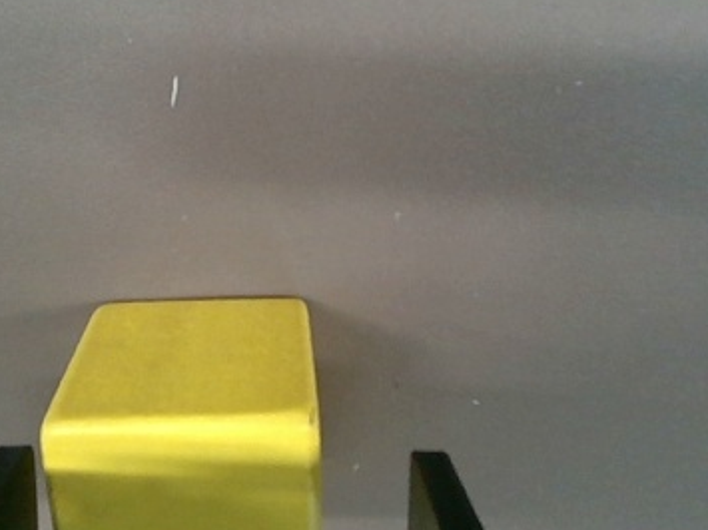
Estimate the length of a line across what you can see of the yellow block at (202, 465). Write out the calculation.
Physical size ~ 4.9 cm
Edges: (47, 471), (318, 462)
Size in the image = sqrt((318 - 47)**2 + (471 - 462)**2) = 271 px
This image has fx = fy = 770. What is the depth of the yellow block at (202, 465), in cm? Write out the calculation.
Distance from the camera = focal length * physical size / size in the image = 770 * 4.9 / 271 = 13.9 cm
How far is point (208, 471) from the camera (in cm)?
13.8
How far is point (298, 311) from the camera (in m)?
0.176
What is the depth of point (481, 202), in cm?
17.4
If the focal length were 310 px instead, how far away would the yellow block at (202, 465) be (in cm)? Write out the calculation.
Distance from the camera = focal length * physical size / size in the image = 310 * 4.9 / 271 = 5.6 cm
